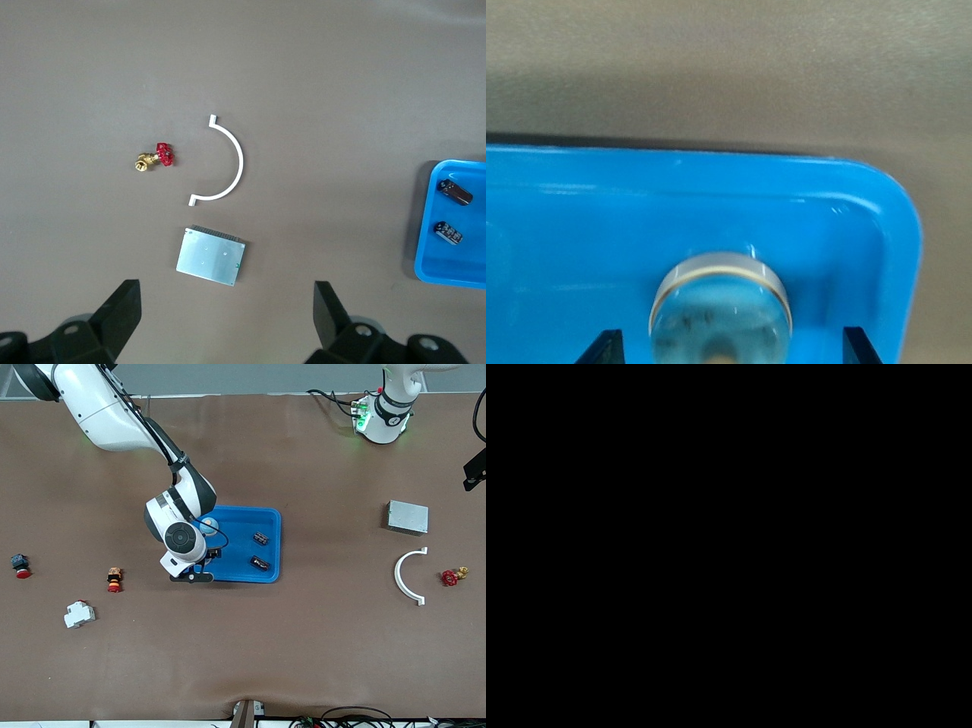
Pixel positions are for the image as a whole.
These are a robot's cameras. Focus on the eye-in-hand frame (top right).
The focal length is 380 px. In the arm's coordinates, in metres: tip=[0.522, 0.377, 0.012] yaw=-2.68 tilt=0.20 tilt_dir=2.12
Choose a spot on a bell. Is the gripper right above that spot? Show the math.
Bell: pixel (722, 328)
Spot straight below the gripper: (733, 335)
Error right in the picture ≈ -0.003 m
Error up in the picture ≈ 0.017 m
Picture right, in the arm's axes = (cos(yaw), sin(yaw)) = (cos(-2.68), sin(-2.68)) = (-0.895, -0.445)
Picture up, in the arm's axes = (-sin(yaw), cos(yaw)) = (0.445, -0.895)
Move = error right × picture right + error up × picture up = -0.003 × (-0.895, -0.445) + 0.017 × (0.445, -0.895) = (0.010, -0.014) m
Target = tip + move = (0.522, 0.377) + (0.010, -0.014) = (0.532, 0.363) m
Length of the move = √(0.010² + (-0.014)²) = 0.017 m
Lined up (within 0.02 m)? 0.017 < 0.02, so yes
